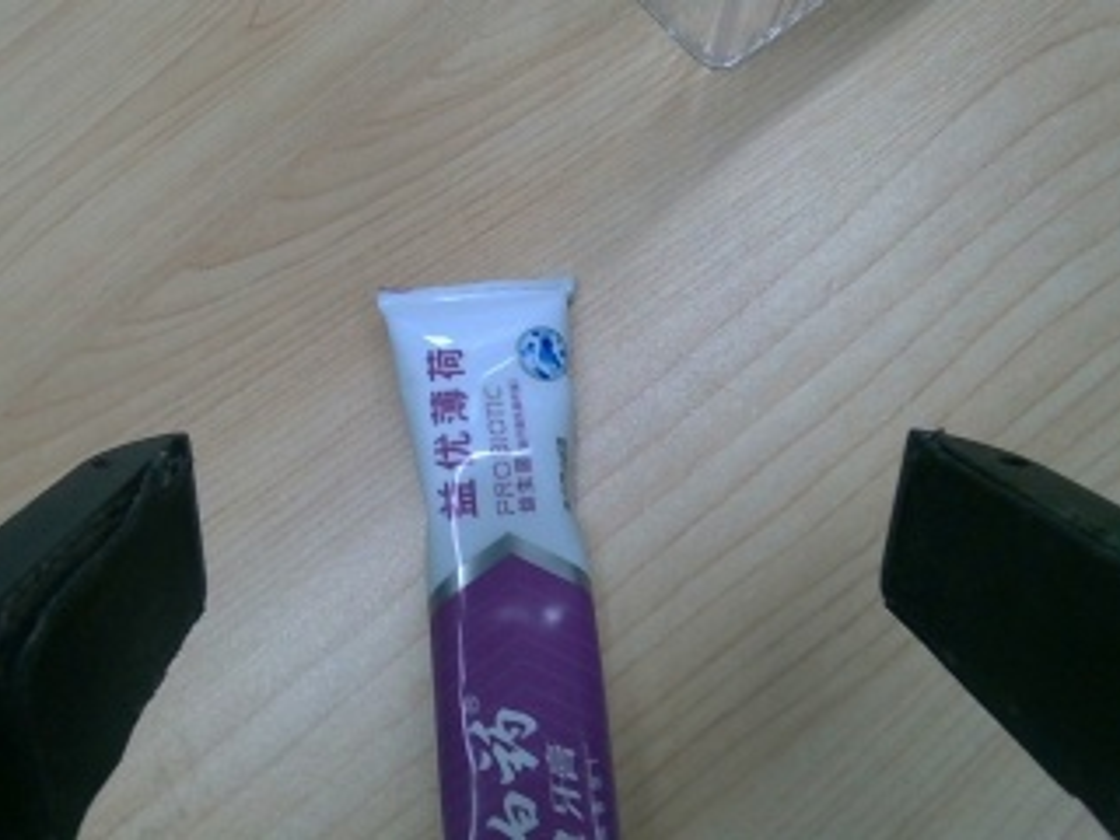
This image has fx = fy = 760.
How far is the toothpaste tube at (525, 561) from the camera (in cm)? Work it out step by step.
Physical size ≈ 3.2 cm
Edges: (430, 570), (583, 557)
Apparent size = √((583 - 430)² + (570 - 557)²) = 154 px
Depth = focal length × physical size / apparent size = 760 × 3.2 / 154 = 15.8 cm
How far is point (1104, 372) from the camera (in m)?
0.16
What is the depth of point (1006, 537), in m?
0.08
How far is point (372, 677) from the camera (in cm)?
17.4
